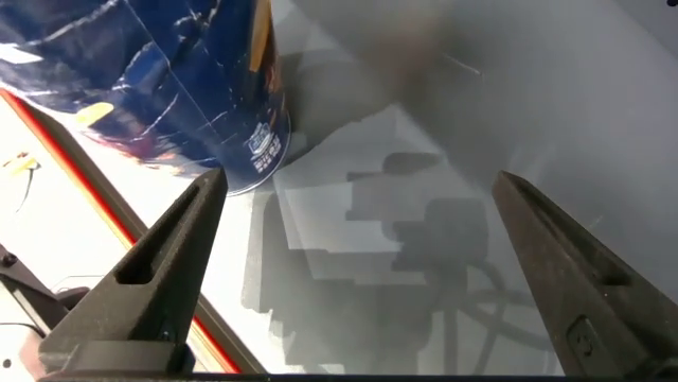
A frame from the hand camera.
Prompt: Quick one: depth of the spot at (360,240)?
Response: 18.5 cm.

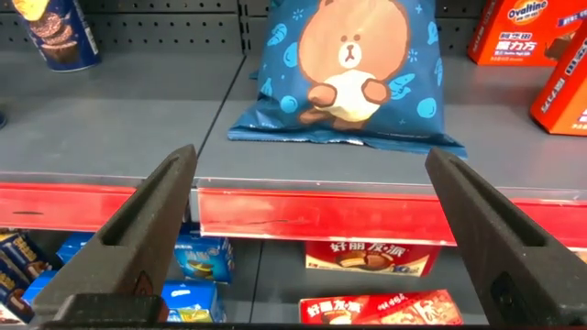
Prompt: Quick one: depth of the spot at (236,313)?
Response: 57.3 cm.

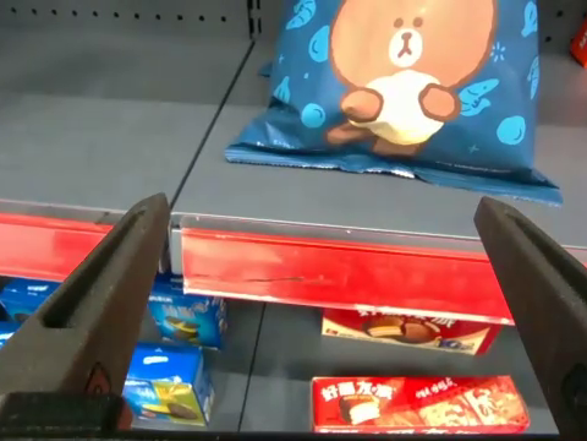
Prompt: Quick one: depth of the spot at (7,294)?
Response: 55.4 cm.

